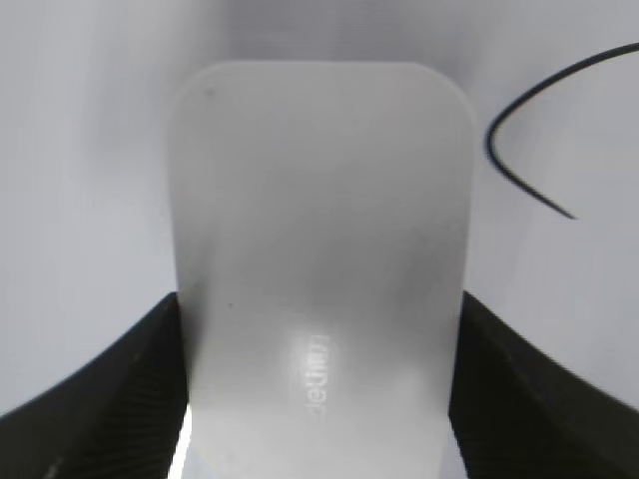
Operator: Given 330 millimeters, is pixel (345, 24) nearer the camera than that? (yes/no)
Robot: Yes
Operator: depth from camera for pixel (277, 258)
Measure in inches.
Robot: 4.0
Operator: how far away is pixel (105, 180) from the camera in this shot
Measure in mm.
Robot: 173
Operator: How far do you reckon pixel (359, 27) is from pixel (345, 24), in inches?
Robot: 0.2
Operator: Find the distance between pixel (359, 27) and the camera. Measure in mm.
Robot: 164
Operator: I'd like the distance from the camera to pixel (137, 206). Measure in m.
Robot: 0.177
